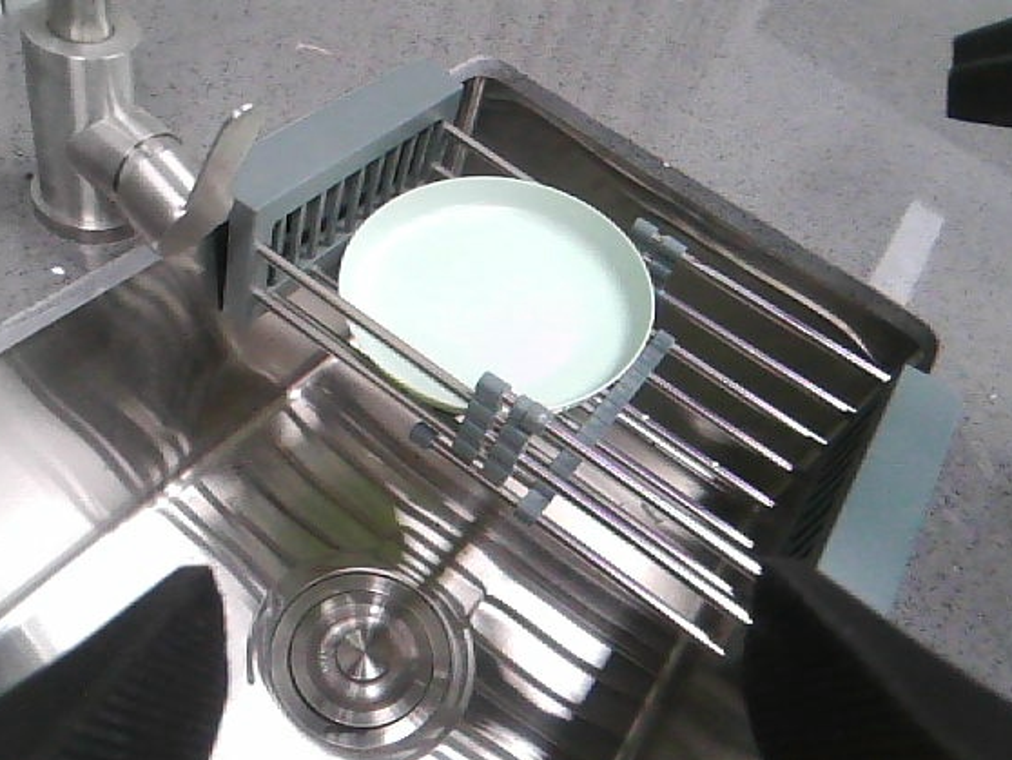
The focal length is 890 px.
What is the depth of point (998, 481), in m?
0.474
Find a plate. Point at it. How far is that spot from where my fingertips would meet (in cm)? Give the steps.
Where the fingertips would meet: at (489, 619), depth ≈ 12.0 cm
Plate: at (506, 280), depth ≈ 55.3 cm
Ahead = object depth - fingertip depth = 55.3 - 12.0 = 43.3 cm
Right of the fingertips ≈ 1.2 cm
Down from the fingertips ≈ -10.2 cm
Distance = sqrt(ahead^2 + right^2 + down^2) = sqrt(43.3^2 + 1.2^2 + (-10.2)^2) = 44.5 cm
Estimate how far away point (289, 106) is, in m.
0.521
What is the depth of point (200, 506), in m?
0.561
